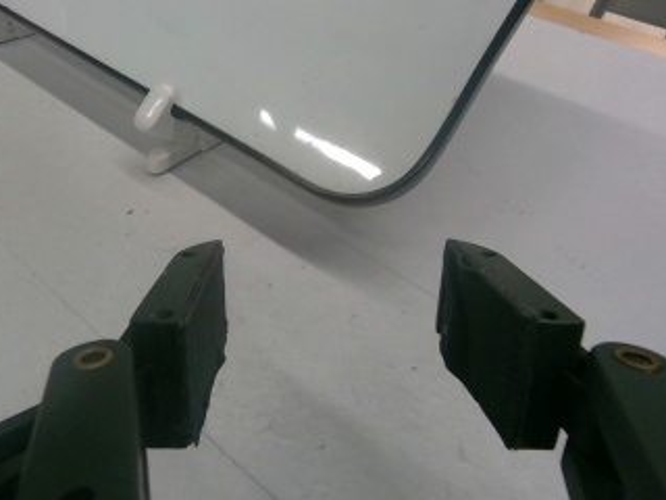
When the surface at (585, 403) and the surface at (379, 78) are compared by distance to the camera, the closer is the surface at (585, 403).
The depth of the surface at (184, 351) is 3 inches.
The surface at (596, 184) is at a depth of 9 inches.
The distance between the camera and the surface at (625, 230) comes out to 9 inches.
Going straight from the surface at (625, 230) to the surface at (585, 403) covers 7 inches.
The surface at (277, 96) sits 7 inches from the camera.
